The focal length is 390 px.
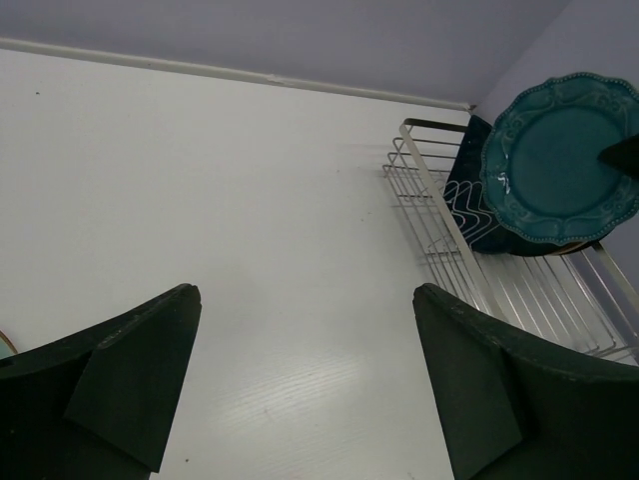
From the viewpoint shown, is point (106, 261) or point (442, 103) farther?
point (442, 103)

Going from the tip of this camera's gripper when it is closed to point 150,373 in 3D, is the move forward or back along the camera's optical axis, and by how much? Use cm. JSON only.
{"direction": "back", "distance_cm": 4.2}

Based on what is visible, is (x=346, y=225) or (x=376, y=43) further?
(x=376, y=43)

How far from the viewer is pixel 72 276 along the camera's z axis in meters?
0.37

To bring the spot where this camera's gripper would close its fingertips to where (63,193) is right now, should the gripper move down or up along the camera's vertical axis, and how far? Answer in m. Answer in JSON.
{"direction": "up", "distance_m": 0.072}

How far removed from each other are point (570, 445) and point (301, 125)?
2.061 ft

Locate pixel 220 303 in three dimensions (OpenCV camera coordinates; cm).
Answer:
(-11.0, 6.2, 42.1)

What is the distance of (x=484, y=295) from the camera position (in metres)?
0.46

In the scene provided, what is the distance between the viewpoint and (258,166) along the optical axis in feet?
1.81

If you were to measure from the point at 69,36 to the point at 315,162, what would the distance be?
37.8 cm

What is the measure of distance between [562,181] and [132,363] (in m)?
0.51

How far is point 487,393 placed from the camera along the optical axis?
3.37 inches

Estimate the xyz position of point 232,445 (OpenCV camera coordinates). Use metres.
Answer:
(-0.082, 0.182, 0.354)

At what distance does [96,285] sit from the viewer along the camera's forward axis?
37.7cm

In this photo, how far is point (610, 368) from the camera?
6.7 centimetres

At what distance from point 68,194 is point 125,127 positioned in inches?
4.93

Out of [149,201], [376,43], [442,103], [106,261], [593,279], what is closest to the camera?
[106,261]

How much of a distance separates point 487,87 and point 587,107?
1.803ft

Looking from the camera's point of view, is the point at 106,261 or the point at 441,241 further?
the point at 441,241

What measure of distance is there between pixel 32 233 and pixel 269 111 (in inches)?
14.86

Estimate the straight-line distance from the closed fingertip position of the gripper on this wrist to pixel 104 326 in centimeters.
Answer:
7.1

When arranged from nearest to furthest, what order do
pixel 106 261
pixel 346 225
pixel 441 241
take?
pixel 106 261 < pixel 346 225 < pixel 441 241

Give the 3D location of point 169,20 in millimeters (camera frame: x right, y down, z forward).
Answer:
(-220, -323, 555)

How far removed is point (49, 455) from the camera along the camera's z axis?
7.0 centimetres

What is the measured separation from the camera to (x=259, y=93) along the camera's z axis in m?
0.64

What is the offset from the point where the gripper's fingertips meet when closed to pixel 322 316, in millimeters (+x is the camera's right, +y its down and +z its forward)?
(7, 68, 317)

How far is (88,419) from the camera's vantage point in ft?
0.26
